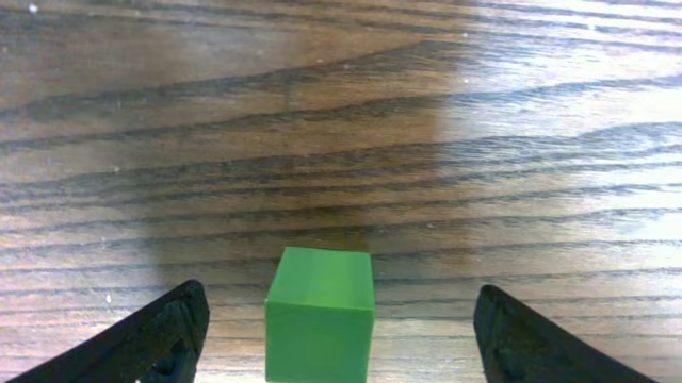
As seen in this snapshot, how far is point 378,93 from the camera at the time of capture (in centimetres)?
9.1

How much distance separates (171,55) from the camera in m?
0.089

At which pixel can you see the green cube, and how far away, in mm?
[321, 315], 82 mm

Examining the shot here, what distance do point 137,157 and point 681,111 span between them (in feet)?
0.481

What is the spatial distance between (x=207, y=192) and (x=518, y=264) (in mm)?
96

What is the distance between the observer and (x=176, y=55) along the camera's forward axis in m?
0.089

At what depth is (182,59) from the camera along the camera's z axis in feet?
0.292

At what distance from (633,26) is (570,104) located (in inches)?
0.85

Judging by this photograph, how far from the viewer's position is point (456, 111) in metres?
0.092

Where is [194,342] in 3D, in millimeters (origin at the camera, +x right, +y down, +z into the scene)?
(-32, 32, 76)

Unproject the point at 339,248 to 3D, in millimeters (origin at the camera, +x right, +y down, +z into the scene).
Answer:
(0, 16, 106)

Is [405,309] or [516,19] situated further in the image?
[405,309]

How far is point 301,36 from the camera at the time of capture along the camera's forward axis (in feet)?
0.285

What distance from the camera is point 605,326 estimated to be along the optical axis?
4.48 inches

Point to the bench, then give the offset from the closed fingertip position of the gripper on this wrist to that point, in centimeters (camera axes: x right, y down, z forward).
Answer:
(341, 128), offset (0.0, -4.9, -0.5)

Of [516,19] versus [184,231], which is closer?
[516,19]

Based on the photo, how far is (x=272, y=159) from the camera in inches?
3.83

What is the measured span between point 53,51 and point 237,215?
0.206ft
